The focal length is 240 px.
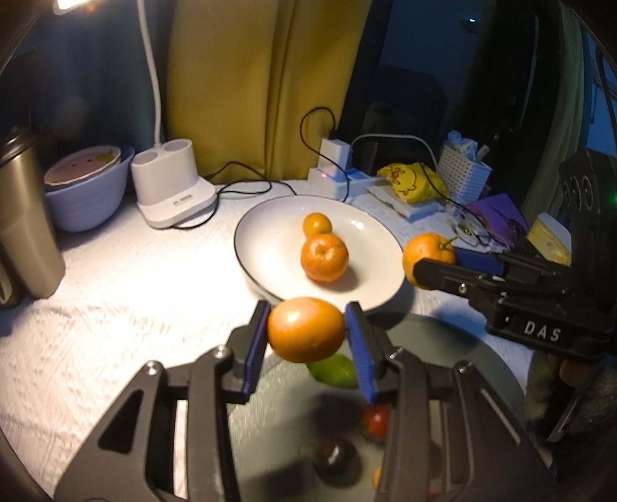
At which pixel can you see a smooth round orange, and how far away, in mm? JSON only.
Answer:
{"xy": [305, 329], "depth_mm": 94}

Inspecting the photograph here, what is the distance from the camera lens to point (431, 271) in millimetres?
135

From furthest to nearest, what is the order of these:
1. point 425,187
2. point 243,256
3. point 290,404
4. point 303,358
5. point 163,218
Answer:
point 425,187, point 163,218, point 243,256, point 290,404, point 303,358

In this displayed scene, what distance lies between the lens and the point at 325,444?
10.9 cm

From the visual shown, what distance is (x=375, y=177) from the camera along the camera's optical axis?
1.334ft

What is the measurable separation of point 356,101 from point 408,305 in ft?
1.241

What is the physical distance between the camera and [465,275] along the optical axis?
0.378 feet

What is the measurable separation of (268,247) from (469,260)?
0.192m

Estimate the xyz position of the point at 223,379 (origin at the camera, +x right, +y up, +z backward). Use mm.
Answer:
(-28, -44, -68)

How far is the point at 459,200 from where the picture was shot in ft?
1.374

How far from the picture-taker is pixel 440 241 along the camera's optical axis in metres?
0.147

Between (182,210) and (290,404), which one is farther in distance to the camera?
(182,210)

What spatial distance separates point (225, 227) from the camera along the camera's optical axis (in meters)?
0.272

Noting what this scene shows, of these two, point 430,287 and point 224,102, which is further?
point 224,102

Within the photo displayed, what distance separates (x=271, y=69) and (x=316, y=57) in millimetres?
65

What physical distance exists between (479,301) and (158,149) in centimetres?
36.2

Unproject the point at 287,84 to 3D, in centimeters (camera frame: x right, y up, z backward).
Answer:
(-2.8, 23.4, -27.5)

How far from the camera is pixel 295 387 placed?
0.147 m
